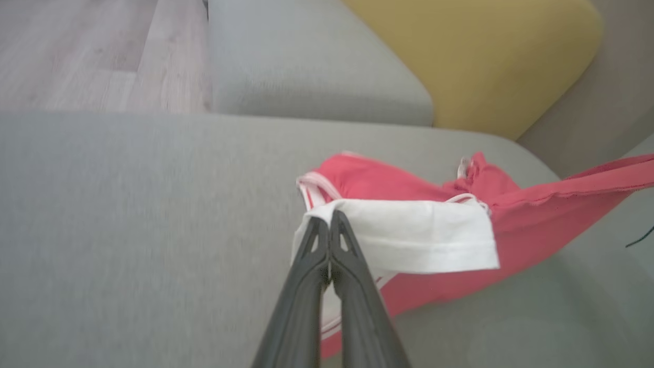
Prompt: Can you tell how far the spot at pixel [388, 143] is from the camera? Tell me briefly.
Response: Depth: 0.419 m.

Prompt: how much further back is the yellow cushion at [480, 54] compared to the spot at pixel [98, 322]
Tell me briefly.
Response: Just about 0.508 m.

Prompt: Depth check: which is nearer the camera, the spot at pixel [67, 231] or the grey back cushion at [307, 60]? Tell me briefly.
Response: the spot at pixel [67, 231]

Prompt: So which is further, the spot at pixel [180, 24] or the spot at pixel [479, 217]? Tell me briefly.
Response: My answer is the spot at pixel [180, 24].

